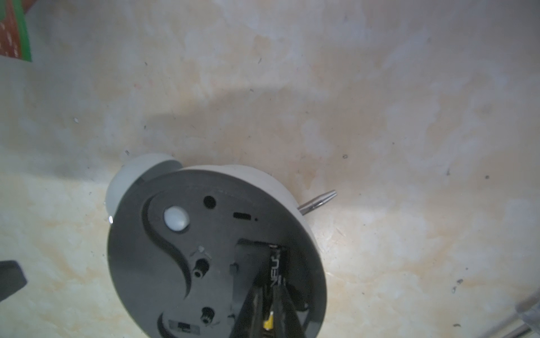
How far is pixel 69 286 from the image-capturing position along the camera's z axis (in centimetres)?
20.6

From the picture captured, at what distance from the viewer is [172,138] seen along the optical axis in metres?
0.139

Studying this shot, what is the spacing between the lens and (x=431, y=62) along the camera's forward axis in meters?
0.100

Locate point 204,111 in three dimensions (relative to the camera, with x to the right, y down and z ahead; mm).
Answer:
(-43, -44, 129)

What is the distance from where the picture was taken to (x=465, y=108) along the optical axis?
0.337ft

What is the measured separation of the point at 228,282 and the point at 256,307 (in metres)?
0.023

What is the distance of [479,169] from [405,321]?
0.375 feet

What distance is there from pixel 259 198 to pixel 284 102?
0.066 meters

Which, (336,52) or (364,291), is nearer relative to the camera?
(336,52)

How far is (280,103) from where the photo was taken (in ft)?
0.390

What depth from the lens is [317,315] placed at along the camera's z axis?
0.288 feet

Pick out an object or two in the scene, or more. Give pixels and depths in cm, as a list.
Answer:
- small black cylindrical battery (274,268): 8.6 cm

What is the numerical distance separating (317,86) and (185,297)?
0.428ft

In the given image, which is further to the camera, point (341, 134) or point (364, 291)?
point (364, 291)

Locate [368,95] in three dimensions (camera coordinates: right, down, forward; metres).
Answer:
(0.059, -0.045, 0.109)

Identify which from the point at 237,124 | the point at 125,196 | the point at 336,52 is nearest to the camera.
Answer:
the point at 125,196

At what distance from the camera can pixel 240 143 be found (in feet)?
0.427

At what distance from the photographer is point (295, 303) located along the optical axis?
89 millimetres
